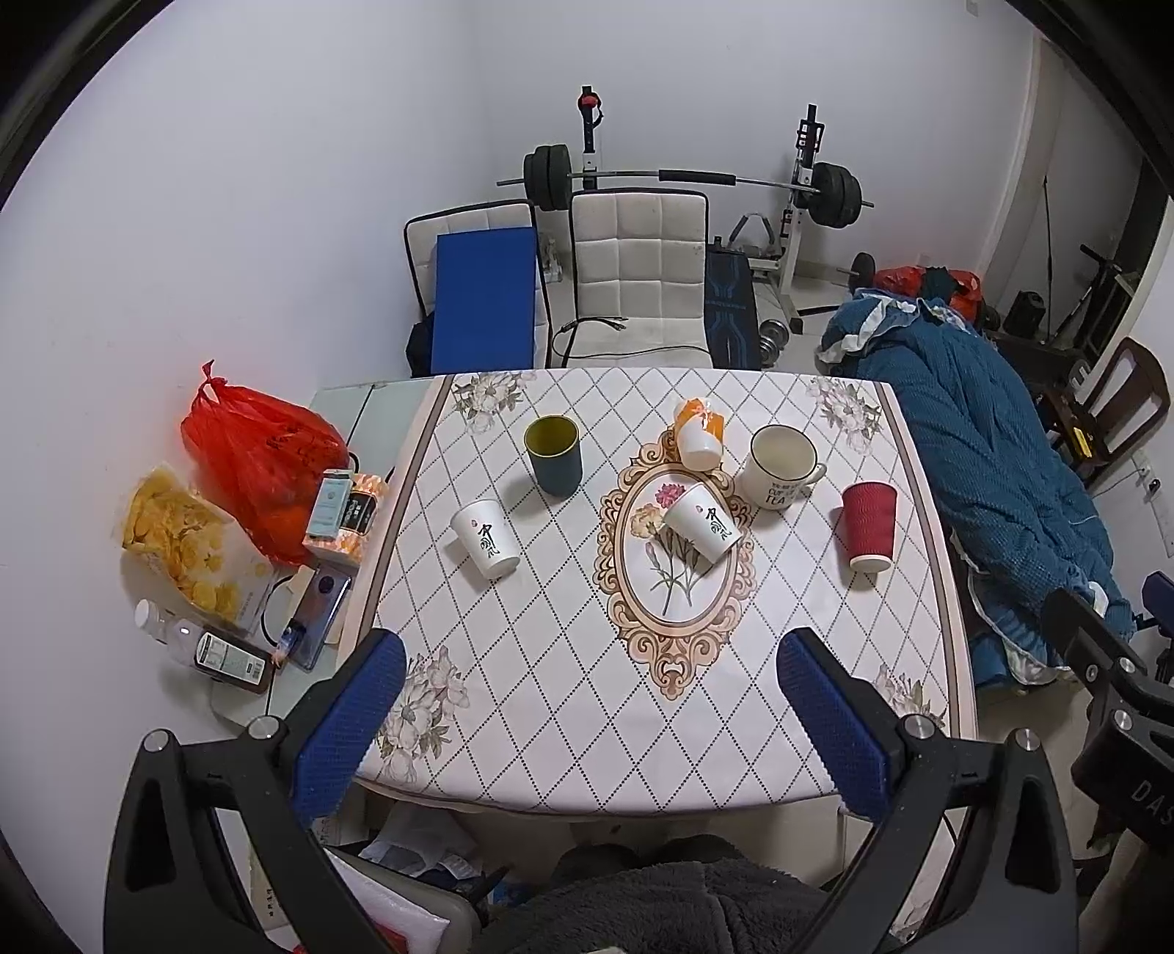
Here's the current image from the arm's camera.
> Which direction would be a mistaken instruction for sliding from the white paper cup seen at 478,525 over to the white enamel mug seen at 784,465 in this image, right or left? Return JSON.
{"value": "left"}
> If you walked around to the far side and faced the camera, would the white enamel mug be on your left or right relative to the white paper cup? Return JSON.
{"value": "left"}
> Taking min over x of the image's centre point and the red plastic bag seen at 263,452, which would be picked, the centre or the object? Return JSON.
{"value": "the object"}
